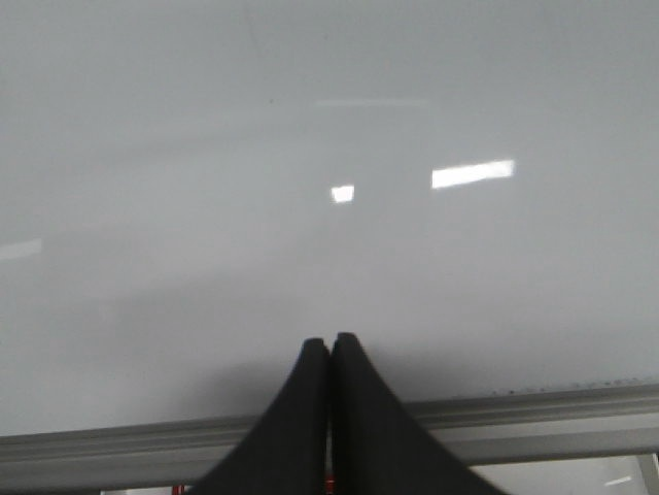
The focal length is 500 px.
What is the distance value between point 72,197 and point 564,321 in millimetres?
156

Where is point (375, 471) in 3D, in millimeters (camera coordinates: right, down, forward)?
(5, 30, 65)

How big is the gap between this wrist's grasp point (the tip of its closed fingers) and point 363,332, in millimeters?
44

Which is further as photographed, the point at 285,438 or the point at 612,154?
the point at 612,154

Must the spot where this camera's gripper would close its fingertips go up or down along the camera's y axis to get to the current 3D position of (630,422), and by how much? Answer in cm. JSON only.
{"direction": "down", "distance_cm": 1.9}

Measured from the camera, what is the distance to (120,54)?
147mm

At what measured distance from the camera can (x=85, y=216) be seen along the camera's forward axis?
0.523 feet

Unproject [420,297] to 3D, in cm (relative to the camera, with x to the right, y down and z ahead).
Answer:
(2.7, 1.9, 15.6)

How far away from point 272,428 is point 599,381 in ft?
0.387

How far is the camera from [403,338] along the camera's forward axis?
159mm

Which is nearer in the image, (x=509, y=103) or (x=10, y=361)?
(x=509, y=103)

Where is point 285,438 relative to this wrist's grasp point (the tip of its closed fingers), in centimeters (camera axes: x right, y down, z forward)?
(-0.8, -0.2, -4.3)

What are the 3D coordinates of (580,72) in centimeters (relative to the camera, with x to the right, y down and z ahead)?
(6.7, -4.5, 13.9)

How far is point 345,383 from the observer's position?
0.299 feet

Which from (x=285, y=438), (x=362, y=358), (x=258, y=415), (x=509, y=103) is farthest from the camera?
(x=258, y=415)

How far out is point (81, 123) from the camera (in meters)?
0.153

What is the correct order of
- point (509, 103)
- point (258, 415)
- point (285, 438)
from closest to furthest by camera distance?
point (285, 438) < point (509, 103) < point (258, 415)

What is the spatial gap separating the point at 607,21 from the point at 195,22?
112mm

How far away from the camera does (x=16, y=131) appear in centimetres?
15.5

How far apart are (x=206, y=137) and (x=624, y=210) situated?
0.123m

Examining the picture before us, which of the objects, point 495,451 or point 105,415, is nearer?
point 495,451

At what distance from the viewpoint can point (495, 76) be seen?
0.459ft

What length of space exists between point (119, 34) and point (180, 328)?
9.1cm

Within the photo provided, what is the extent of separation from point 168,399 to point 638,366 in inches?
5.86

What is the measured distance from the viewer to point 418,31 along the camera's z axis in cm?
13.9

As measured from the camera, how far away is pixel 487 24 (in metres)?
0.137

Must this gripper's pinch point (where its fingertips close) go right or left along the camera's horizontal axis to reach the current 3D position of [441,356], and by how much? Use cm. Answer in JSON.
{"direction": "right", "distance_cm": 3.3}
